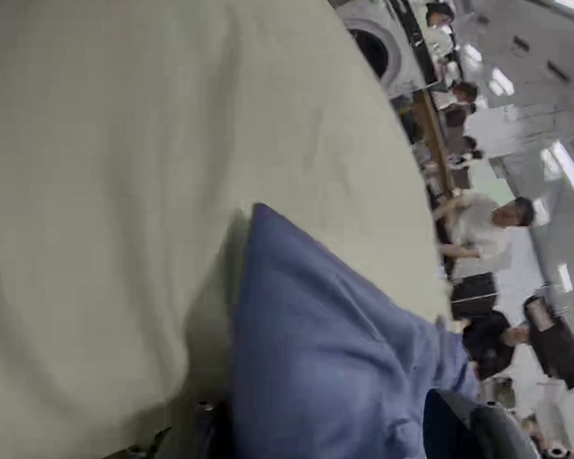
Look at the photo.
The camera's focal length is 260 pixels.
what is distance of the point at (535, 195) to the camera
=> 4.72 m
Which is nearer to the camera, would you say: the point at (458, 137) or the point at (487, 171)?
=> the point at (458, 137)
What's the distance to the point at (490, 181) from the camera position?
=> 4.51 m
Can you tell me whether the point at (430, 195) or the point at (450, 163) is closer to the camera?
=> the point at (430, 195)
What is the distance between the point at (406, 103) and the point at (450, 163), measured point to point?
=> 1.03 m
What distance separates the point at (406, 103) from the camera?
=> 1.31 m
